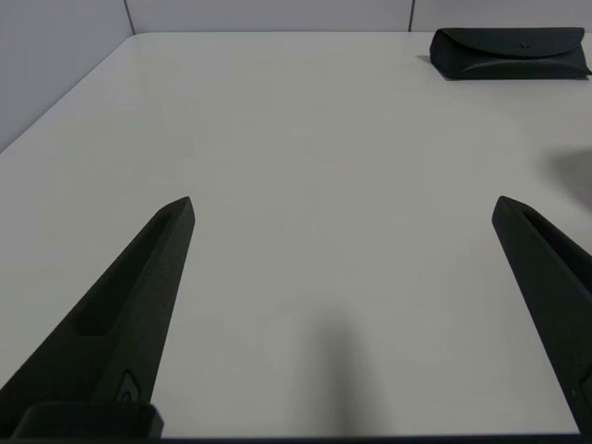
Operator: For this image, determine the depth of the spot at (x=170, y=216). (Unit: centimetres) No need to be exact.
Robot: 11cm
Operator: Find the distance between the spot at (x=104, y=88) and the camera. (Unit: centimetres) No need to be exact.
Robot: 44cm
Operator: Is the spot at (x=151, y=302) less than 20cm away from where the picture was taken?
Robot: yep
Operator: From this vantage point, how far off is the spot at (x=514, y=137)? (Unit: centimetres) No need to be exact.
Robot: 34cm
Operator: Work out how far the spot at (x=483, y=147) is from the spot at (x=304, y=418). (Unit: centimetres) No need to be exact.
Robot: 26cm
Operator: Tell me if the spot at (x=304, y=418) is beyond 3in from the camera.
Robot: yep
